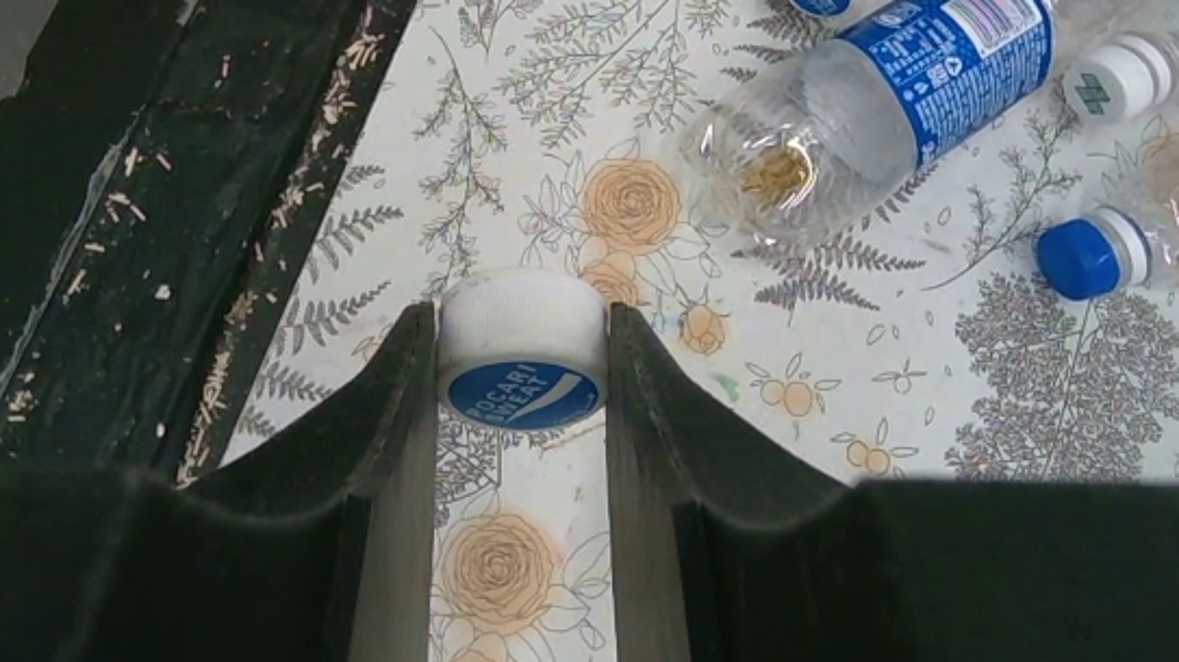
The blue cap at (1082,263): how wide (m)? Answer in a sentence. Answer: The estimated width of the blue cap at (1082,263) is 0.028 m.
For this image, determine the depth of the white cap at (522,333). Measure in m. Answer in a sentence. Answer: The white cap at (522,333) sits 0.129 m from the camera.
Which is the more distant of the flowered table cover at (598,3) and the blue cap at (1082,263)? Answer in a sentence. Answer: Of the pair the flowered table cover at (598,3) and the blue cap at (1082,263), the one farther out is the flowered table cover.
